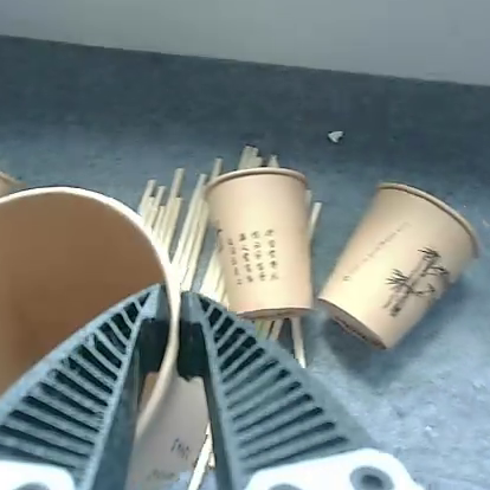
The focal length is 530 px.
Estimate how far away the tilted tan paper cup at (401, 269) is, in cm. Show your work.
Actual size ≈ 6.4 cm
Edge pixels: (348, 240), (443, 293)
Size in the image = sqrt((443 - 348)^2 + (293 - 240)^2) = 109 px
Depth = focal length * actual size / size in the image = 530 * 6.4 / 109 = 31.1 cm
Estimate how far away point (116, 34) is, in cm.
52.3
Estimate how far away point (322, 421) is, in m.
0.087
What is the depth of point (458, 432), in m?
0.319
